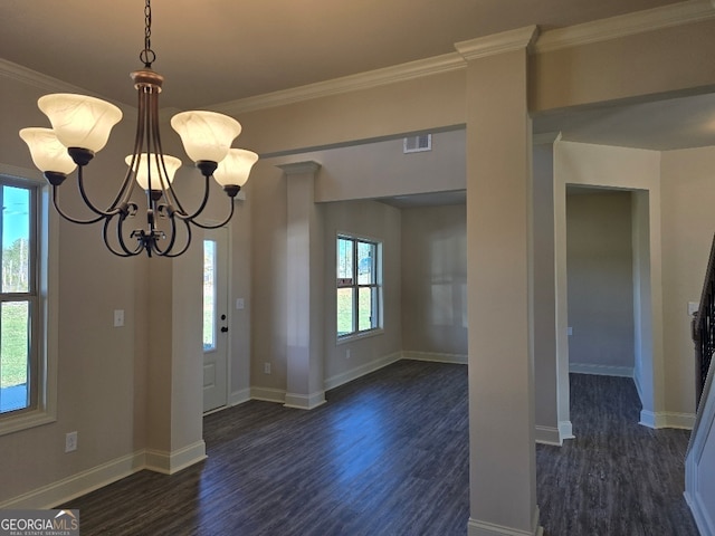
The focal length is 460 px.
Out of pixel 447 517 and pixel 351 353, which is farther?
pixel 351 353

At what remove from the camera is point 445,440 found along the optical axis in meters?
4.19

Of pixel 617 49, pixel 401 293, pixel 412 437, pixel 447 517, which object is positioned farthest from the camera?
pixel 401 293

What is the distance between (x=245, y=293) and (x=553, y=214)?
11.6 ft

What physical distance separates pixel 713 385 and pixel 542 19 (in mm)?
2181

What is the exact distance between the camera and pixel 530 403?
2395 mm

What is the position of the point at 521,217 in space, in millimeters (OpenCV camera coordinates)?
(844, -262, 2377)

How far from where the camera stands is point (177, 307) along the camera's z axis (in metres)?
3.54

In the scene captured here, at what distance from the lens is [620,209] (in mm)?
6648

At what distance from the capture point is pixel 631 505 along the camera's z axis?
300 centimetres

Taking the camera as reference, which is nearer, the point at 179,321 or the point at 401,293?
the point at 179,321

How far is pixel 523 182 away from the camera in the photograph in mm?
2377

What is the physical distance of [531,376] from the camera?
2.46 m

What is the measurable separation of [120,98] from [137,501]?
9.02 feet

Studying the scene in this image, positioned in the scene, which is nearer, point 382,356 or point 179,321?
point 179,321

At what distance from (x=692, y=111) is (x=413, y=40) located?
7.85ft

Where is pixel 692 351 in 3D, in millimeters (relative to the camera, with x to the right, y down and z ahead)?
(3203, 797, 4410)

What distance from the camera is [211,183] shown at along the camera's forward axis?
444 cm

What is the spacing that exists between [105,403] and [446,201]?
18.6ft

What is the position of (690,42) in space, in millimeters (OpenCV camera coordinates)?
(1554, -1049, 2146)

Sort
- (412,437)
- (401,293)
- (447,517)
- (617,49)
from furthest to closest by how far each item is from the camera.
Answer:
(401,293), (412,437), (447,517), (617,49)

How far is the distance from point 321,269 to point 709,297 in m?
3.69

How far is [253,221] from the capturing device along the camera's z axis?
5.68 m
